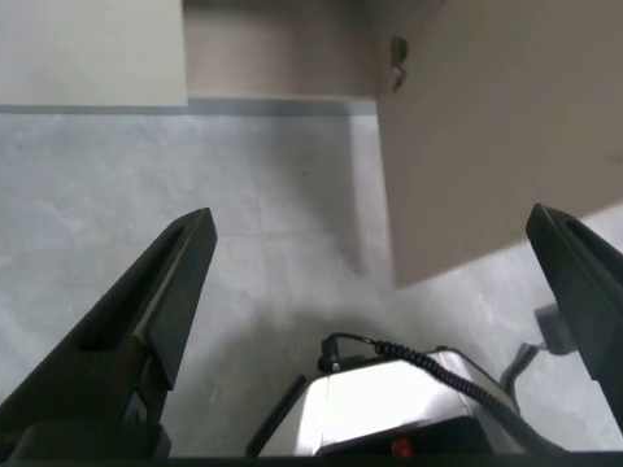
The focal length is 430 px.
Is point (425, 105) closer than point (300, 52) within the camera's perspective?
Yes

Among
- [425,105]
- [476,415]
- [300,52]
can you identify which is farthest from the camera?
[300,52]

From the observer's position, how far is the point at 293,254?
86.3 cm

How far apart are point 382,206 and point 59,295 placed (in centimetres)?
64.5

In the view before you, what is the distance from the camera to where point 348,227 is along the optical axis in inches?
35.78

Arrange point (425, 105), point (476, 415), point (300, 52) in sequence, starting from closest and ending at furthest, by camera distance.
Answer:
point (476, 415) < point (425, 105) < point (300, 52)

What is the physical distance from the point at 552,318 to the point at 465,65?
2.044 feet

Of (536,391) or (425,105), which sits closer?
(425,105)

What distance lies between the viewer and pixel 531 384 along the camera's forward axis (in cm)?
89.7

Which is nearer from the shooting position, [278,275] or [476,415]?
[476,415]

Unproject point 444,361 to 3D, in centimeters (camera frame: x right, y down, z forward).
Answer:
(19.5, 18.7, 59.8)

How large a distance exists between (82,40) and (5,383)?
54.7 centimetres

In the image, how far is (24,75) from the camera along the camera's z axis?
0.647m

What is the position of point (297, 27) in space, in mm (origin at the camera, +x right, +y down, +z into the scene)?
(-27, -426, 877)

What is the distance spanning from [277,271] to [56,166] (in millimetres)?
449

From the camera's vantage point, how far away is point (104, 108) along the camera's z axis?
0.842 m

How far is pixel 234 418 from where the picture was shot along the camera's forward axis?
0.753 m

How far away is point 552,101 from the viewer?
0.485 m

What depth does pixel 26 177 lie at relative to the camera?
2.587 feet

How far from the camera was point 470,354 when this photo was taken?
0.883m

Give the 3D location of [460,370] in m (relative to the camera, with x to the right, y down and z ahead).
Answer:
(0.217, 0.200, 0.595)

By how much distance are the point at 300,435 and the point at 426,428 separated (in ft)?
0.608

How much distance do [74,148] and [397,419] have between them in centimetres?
74.7
